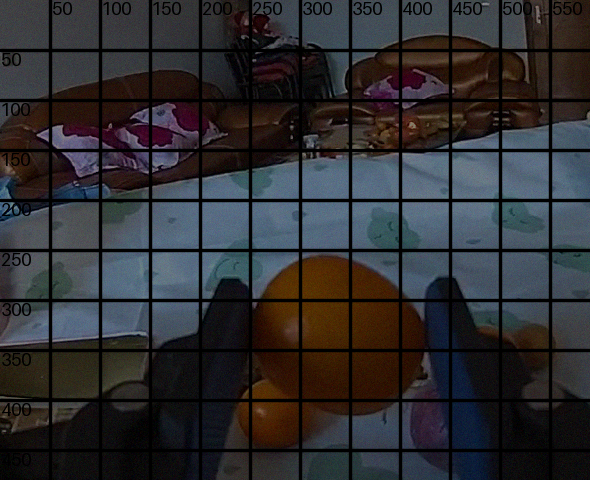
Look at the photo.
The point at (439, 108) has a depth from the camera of 10.8 feet.
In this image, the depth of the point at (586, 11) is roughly 11.7 feet.
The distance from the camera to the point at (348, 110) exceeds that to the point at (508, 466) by 11.3 feet.
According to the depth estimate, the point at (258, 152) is 10.3 feet from the camera.
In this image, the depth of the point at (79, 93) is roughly 9.4 feet.
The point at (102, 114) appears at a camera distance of 9.5 feet.
